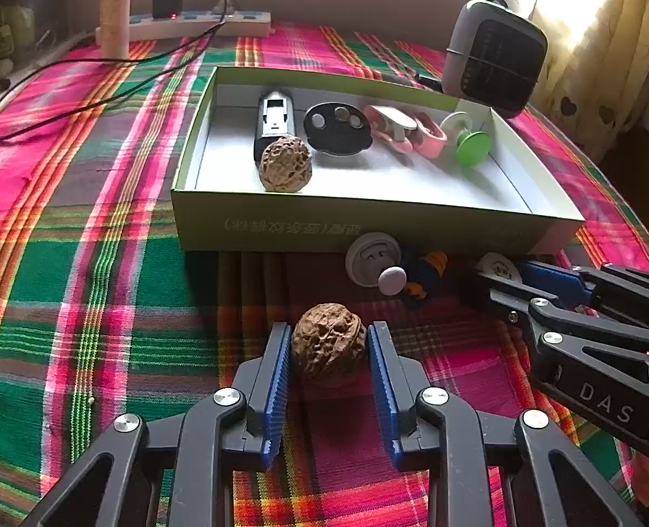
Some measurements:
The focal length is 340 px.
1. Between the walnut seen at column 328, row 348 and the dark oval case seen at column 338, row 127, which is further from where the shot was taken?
The dark oval case.
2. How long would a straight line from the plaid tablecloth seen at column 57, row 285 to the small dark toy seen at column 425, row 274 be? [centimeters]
17.0 centimeters.
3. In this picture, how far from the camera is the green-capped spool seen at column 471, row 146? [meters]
0.223 meters.
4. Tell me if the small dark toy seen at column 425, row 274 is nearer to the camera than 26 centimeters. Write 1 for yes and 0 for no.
1
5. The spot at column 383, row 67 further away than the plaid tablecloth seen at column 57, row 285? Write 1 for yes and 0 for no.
1
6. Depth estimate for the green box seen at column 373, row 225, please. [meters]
0.146 meters.
